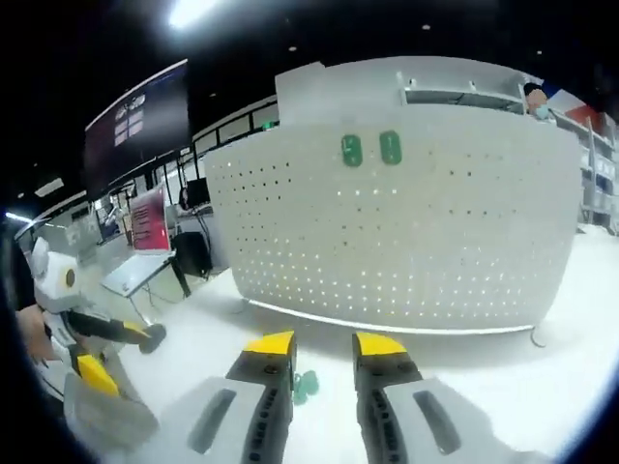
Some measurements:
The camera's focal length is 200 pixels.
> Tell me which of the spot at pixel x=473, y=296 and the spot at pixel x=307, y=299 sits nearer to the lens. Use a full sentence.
From the camera's viewpoint, the closer of the spot at pixel x=473, y=296 and the spot at pixel x=307, y=299 is the spot at pixel x=473, y=296.
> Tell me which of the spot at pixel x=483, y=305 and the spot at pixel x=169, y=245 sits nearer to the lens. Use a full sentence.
From the camera's viewpoint, the closer of the spot at pixel x=483, y=305 and the spot at pixel x=169, y=245 is the spot at pixel x=483, y=305.
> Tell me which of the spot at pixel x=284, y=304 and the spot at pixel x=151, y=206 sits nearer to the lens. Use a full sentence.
From the camera's viewpoint, the closer of the spot at pixel x=284, y=304 and the spot at pixel x=151, y=206 is the spot at pixel x=284, y=304.
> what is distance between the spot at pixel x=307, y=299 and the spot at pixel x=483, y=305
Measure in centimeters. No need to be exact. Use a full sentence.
Measured in 3D, the distance from the spot at pixel x=307, y=299 to the spot at pixel x=483, y=305 is 33 cm.
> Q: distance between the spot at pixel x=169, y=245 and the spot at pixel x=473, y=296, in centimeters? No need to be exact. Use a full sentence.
The 3D distance between the spot at pixel x=169, y=245 and the spot at pixel x=473, y=296 comes to 82 cm.
